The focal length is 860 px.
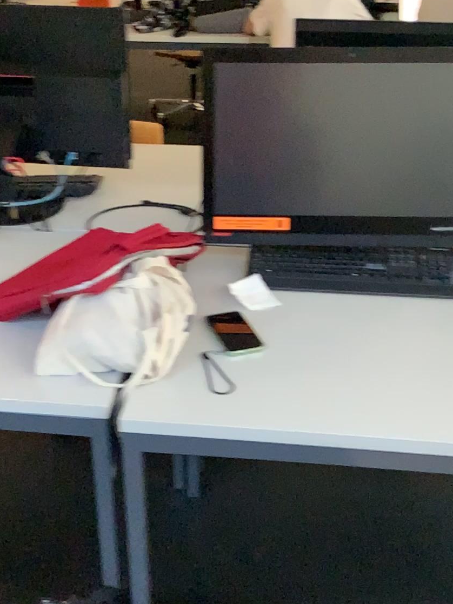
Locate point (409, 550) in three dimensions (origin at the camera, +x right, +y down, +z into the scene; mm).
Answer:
(450, 612, 2131)

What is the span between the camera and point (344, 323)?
1659mm

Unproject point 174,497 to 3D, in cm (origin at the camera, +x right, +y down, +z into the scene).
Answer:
(-14, 52, 231)

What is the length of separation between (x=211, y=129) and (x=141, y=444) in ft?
2.15

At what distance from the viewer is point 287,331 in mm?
1630

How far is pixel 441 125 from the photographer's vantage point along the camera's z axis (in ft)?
5.59

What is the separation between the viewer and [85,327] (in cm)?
148

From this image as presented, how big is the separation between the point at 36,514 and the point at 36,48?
118 cm

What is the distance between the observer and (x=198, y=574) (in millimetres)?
2066

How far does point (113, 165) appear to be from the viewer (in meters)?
2.21

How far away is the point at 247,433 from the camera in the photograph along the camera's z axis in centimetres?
137

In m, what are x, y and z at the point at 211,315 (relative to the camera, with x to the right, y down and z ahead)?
(-0.03, 0.03, 1.68)

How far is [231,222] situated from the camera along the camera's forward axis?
5.68 ft

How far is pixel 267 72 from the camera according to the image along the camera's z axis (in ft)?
5.50

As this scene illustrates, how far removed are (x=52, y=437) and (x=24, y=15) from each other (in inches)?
42.6
